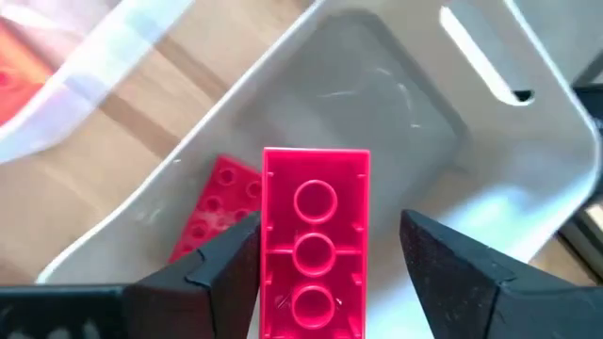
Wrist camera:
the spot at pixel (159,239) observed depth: 0.178 metres.
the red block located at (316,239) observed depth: 0.091 metres.
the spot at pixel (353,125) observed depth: 0.187 metres.
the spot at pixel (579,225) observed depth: 0.216 metres.
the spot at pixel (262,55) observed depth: 0.174 metres.
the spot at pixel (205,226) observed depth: 0.158 metres.
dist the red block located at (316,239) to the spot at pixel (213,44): 0.131 metres.
